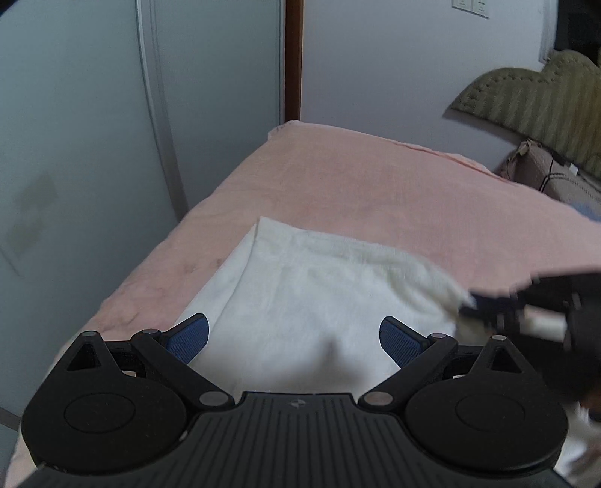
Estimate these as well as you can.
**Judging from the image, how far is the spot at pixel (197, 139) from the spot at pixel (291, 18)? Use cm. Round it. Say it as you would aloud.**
Eighty centimetres.

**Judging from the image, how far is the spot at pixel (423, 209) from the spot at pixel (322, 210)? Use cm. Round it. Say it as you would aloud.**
Thirteen centimetres.

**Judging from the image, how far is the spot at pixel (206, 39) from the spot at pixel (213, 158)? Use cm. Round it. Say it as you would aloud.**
Forty-one centimetres.

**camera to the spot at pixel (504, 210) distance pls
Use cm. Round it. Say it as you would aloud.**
Thirty-five centimetres.

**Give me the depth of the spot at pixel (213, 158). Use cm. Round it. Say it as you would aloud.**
Eighty-nine centimetres.

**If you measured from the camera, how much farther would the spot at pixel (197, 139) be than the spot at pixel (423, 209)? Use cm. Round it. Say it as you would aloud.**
Forty-five centimetres.

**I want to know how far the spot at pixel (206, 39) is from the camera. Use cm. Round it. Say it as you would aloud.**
Sixty-four centimetres.

